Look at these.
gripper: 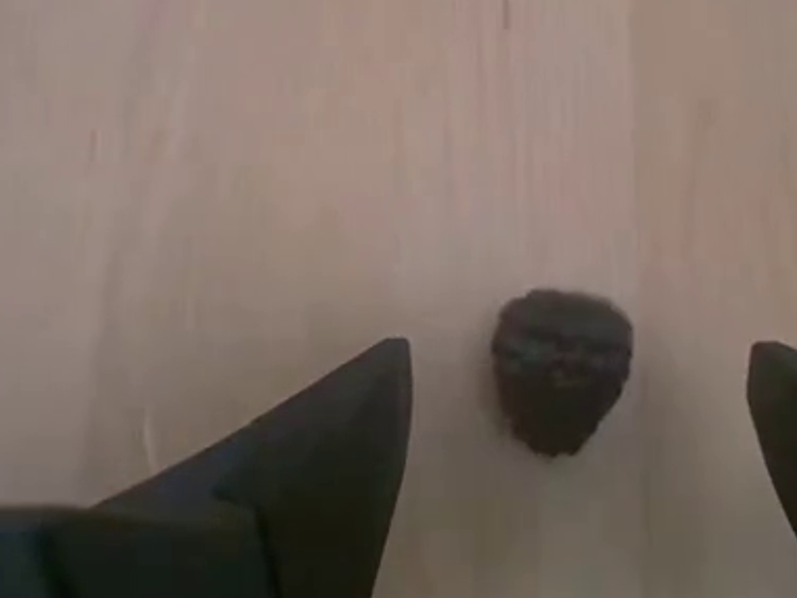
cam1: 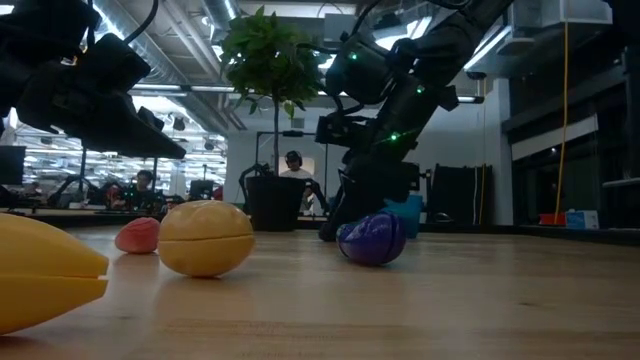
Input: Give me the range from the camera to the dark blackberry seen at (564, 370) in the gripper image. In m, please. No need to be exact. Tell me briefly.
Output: Looks like 0.12 m.
